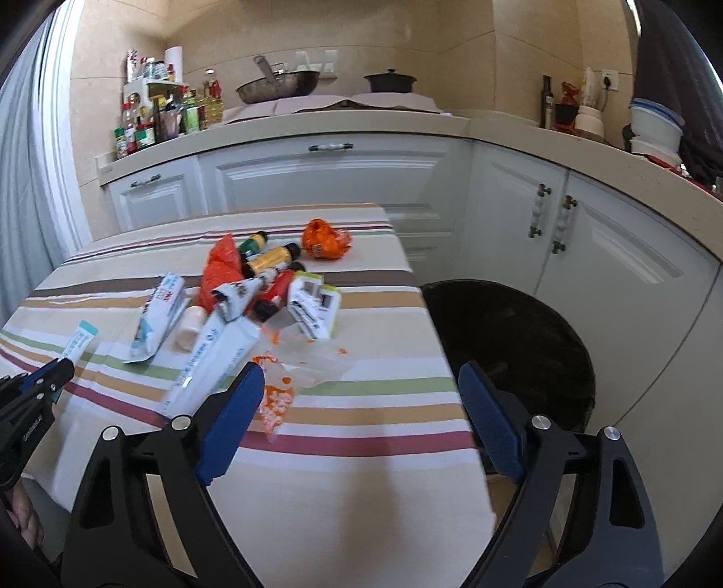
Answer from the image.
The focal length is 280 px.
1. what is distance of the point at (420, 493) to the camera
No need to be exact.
11 cm.
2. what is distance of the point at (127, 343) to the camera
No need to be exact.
19 cm.
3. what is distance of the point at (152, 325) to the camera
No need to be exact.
18 cm.
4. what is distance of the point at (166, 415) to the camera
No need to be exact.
12 cm.
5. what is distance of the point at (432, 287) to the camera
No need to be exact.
38 cm.
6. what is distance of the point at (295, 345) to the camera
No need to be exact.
20 cm.
